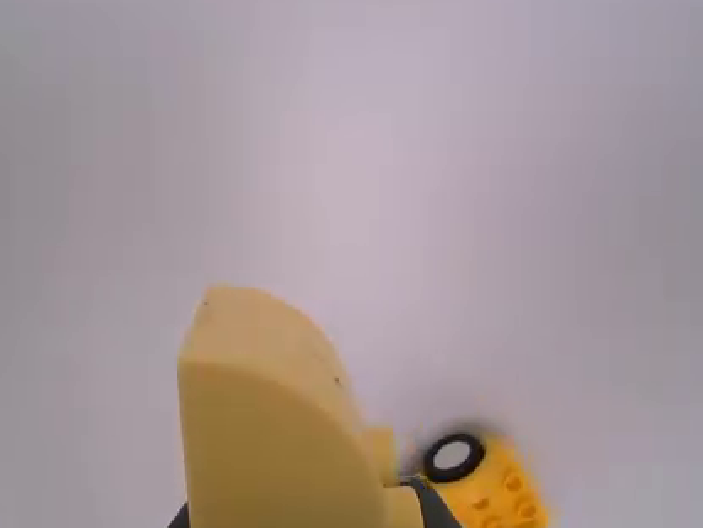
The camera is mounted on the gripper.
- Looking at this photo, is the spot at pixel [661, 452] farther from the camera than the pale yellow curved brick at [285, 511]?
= yep
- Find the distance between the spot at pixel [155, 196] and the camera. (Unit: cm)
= 24.9
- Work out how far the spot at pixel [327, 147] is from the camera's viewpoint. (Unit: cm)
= 25.8
